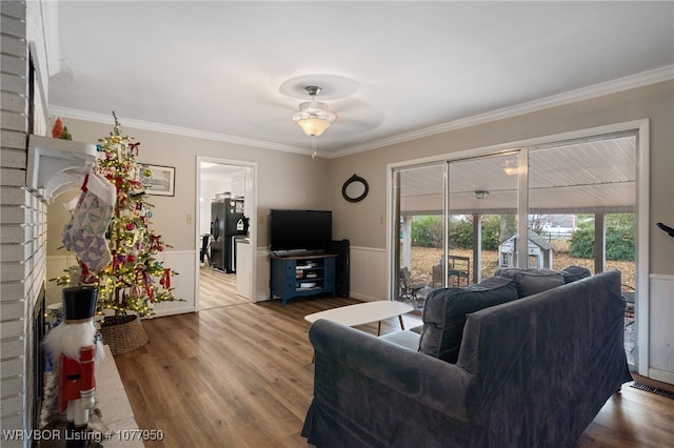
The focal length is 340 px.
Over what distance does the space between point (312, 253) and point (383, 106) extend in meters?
2.76

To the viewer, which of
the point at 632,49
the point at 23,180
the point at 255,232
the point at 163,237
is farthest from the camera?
the point at 255,232

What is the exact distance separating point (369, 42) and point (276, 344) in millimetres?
2793

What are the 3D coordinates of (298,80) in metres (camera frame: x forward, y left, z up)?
(2.86, 0.32, 1.21)

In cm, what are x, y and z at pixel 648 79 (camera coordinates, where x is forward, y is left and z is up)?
(273, -250, 116)

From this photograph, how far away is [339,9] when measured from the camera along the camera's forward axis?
6.42ft

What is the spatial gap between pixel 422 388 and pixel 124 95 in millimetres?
3610

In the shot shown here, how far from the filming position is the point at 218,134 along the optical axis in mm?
4688

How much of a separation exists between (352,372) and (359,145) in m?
4.19

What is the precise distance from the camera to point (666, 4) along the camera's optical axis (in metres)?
1.89

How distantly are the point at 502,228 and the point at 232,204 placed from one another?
6.03m

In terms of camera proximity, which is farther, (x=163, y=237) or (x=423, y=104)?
(x=163, y=237)

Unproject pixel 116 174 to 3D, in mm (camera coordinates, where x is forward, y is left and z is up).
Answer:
(3207, 2081, 472)

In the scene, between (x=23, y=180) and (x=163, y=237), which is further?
(x=163, y=237)

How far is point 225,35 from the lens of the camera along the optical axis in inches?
87.4

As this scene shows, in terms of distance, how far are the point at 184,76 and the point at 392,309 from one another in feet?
9.01

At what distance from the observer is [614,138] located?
3.01 metres

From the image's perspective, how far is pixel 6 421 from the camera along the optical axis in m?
1.12

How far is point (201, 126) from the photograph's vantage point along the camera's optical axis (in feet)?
14.3

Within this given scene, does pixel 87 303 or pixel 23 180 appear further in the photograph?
pixel 87 303

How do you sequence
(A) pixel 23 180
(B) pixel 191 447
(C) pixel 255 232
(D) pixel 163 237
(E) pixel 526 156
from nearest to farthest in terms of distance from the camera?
(A) pixel 23 180
(B) pixel 191 447
(E) pixel 526 156
(D) pixel 163 237
(C) pixel 255 232

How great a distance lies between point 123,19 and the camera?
2.07 m

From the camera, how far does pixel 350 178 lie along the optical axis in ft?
18.3
